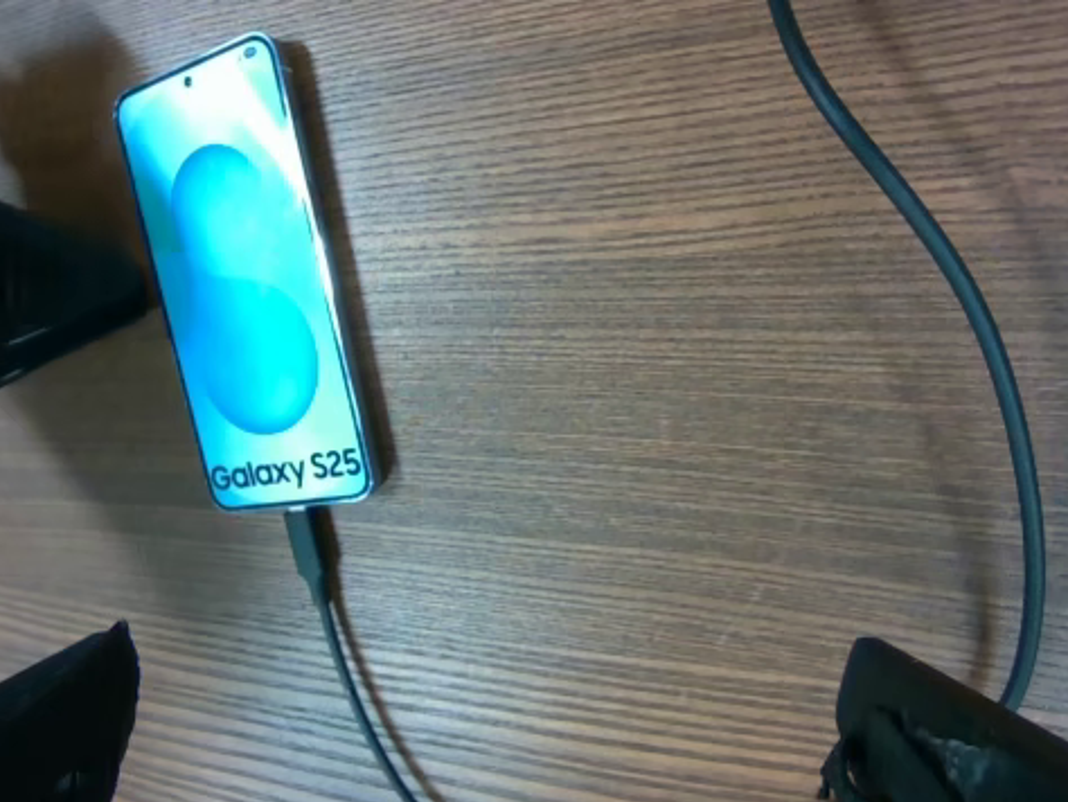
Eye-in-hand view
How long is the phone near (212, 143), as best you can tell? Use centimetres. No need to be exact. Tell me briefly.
Approximately 14 centimetres.
